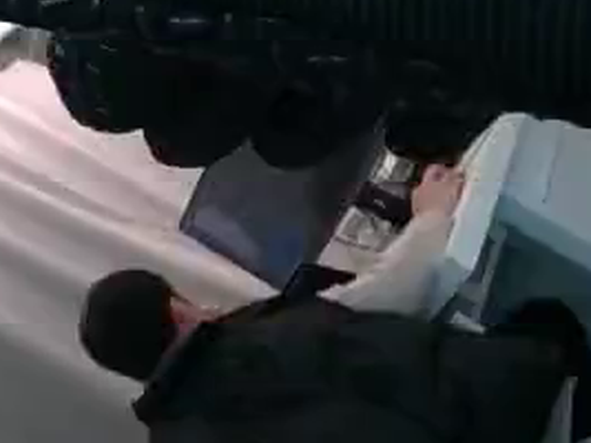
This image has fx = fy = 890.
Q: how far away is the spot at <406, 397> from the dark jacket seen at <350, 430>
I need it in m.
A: about 0.09 m
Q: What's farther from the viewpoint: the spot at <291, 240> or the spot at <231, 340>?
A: the spot at <291, 240>
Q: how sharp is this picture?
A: it's pretty blurry and low on detail.
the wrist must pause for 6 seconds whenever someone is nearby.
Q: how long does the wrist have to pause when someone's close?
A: 6 seconds
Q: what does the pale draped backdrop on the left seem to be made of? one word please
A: fabric
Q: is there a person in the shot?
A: yes, there's a person in the lower part of the photo.
